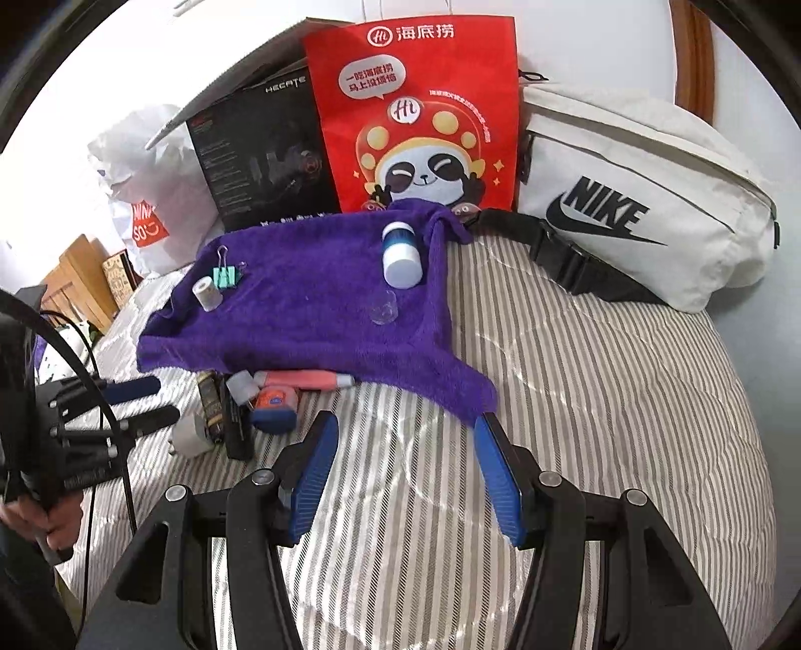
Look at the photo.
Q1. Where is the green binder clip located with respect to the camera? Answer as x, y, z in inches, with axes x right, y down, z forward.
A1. [-8.9, -3.2, 13.3]

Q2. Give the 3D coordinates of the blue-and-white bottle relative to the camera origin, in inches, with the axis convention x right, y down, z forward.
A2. [-0.2, -3.0, 10.7]

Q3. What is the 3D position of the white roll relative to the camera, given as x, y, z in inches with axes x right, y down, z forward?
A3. [-9.3, -2.2, 12.0]

